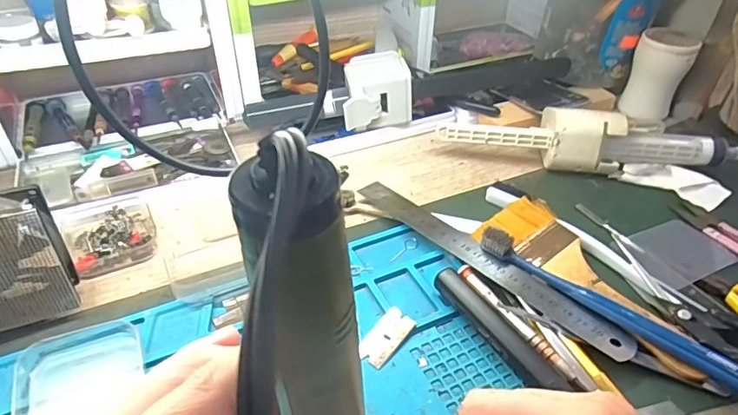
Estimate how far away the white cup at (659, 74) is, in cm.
53.1
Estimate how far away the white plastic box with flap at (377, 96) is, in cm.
47.9
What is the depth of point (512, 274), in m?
0.351
